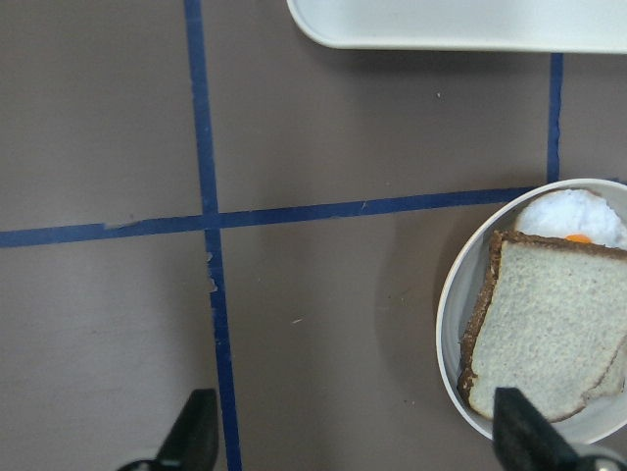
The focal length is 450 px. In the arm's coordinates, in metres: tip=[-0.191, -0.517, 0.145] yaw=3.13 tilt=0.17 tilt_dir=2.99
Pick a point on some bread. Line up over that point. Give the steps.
Bread: at (545, 334)
Going straight down, the gripper lands at: (298, 292)
Gap right in the picture ≈ 0.160 m
Gap up in the picture ≈ -0.030 m
Picture right, in the arm's axes = (cos(yaw), sin(yaw)) = (cos(3.13), sin(3.13)) = (-1.000, 0.012)
Picture up, in the arm's axes = (-sin(yaw), cos(yaw)) = (-0.012, -1.000)
Move = gap right * picture right + gap up * picture up = 0.160 * (-1.000, 0.012) + (-0.030) * (-0.012, -1.000) = (-0.160, 0.032) m
Target = tip + move = (-0.191, -0.517) + (-0.160, 0.032) = (-0.351, -0.485) m
Distance to move = sqrt((-0.160)^2 + 0.032^2) = 0.163 m
Lined up before moving (within 0.02 m)? 0.163 >= 0.02, so no
